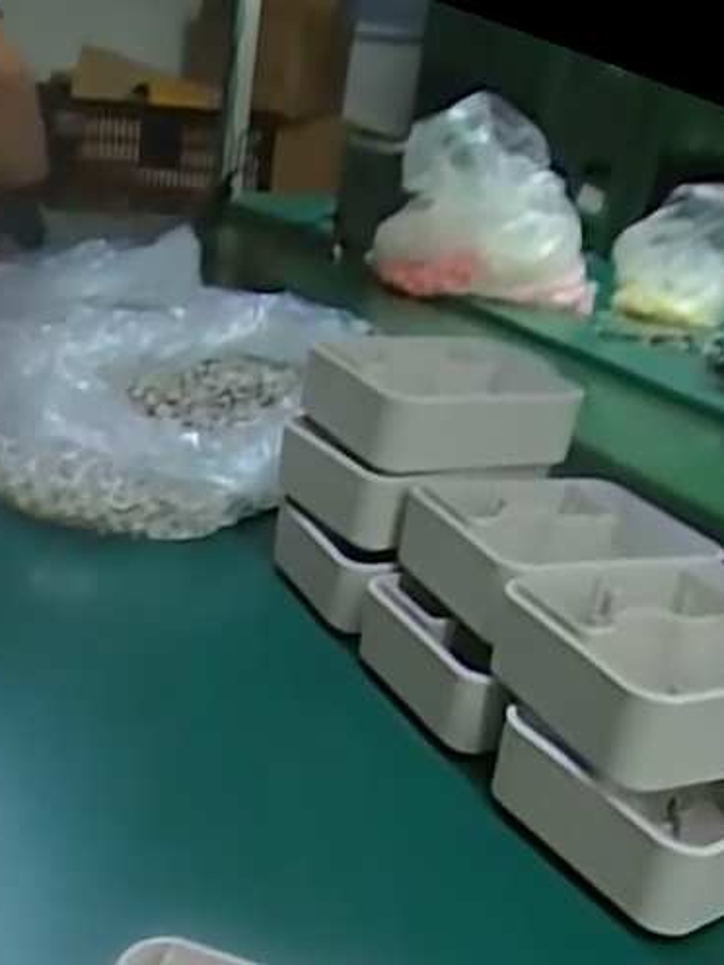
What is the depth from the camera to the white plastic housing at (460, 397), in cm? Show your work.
Edges: (302, 404), (580, 404)
Physical size parallel to the image plane ≈ 15.1 cm
Size in the image = 580 − 302 = 278 px
Focal length ≈ 1100 px
Depth = focal length × physical size ÷ size in the image = 1100 × 15.1 ÷ 278 = 59.7 cm
